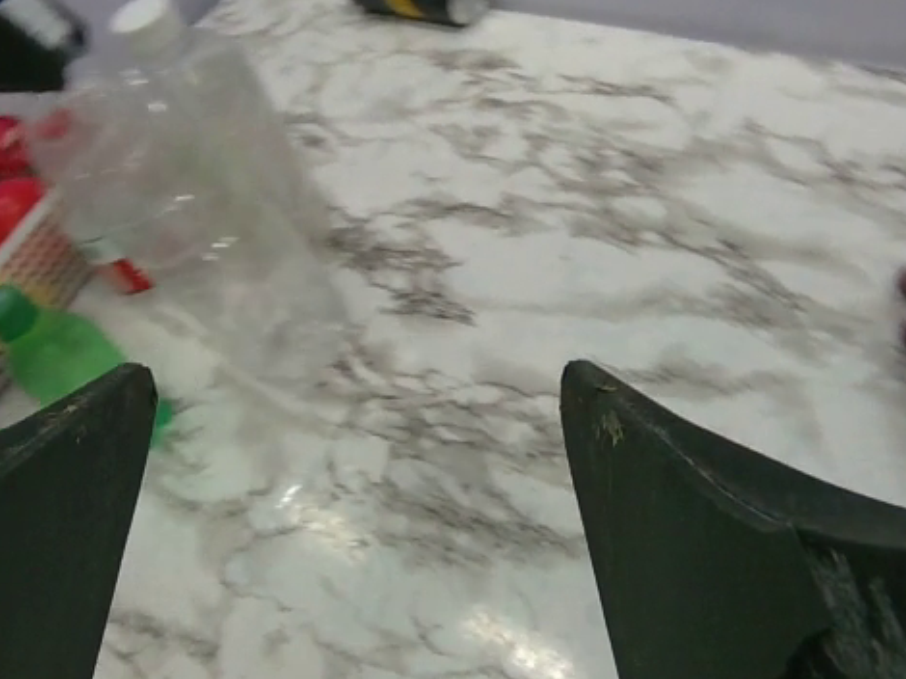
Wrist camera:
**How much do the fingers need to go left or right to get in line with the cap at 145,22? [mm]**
Left 135 millimetres

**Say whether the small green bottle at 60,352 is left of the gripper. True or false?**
True

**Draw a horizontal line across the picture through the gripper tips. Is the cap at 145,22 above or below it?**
Above

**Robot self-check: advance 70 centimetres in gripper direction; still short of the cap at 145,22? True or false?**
False

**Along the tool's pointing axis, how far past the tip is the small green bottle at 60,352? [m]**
0.185 metres

